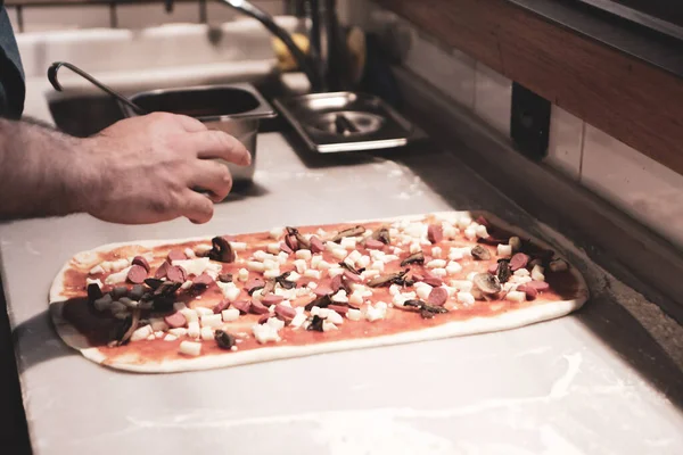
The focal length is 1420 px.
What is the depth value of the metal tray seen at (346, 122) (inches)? 71.6 in.
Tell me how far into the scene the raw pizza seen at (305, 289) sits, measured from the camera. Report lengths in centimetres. 139.4 cm.
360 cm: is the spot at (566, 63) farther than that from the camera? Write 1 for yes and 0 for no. 0
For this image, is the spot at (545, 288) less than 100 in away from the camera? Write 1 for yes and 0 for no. 1
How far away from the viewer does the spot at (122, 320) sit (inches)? 52.9 in.
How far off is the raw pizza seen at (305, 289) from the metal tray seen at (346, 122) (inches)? 18.4 in.
